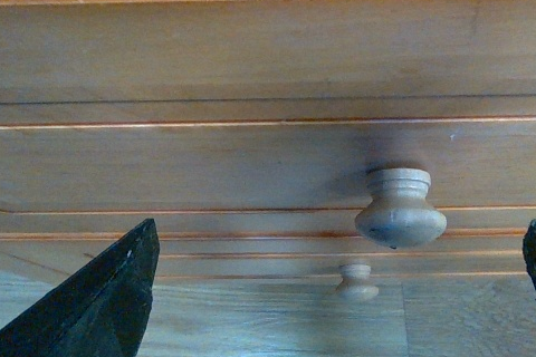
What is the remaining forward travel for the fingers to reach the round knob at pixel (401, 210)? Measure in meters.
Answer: The remaining forward travel before the fingers are even with the round knob at pixel (401, 210) is 0.006 m.
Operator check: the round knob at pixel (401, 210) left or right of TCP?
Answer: The round knob at pixel (401, 210) is positioned to the gripper's right.
